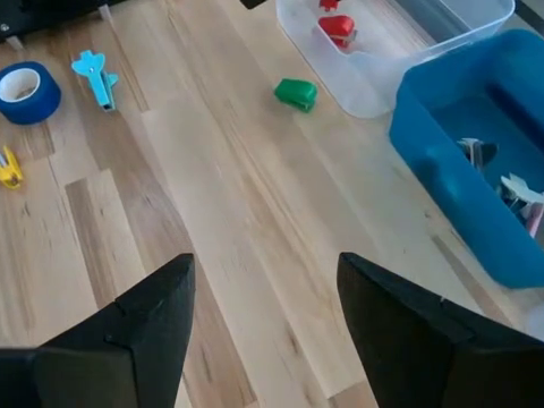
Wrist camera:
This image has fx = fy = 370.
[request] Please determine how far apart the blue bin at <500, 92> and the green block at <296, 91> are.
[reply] 18.9 cm
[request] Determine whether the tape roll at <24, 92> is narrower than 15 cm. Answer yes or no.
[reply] yes
